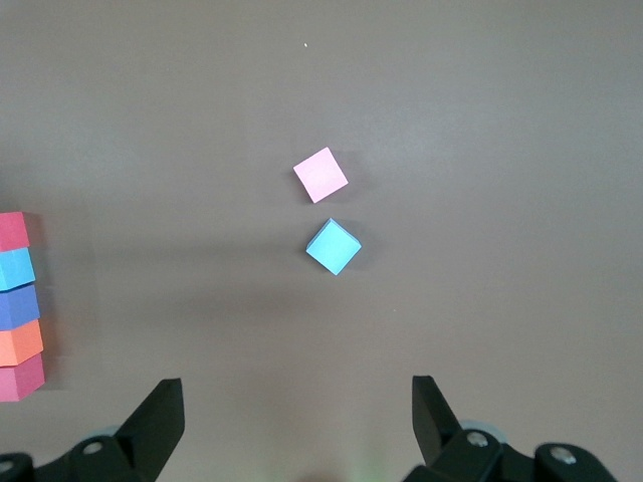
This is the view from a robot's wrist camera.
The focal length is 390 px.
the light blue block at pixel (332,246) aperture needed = 64 mm
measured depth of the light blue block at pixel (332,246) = 589 mm
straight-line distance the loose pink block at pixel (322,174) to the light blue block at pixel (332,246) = 109 mm
